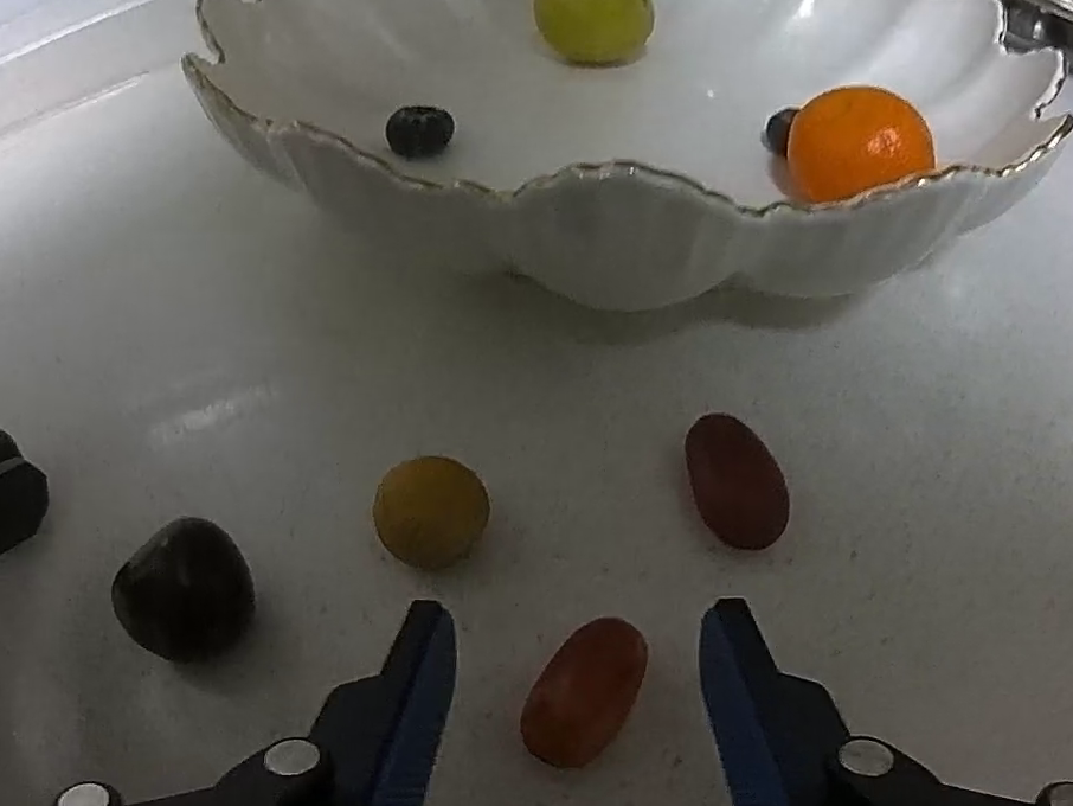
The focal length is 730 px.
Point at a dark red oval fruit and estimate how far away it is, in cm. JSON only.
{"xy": [740, 492], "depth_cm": 14.4}
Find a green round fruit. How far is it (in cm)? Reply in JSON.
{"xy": [589, 5], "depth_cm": 24.6}
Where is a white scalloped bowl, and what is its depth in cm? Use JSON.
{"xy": [628, 186], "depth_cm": 11.1}
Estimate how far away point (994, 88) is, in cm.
20.0
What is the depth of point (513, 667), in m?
0.13
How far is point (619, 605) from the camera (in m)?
0.14
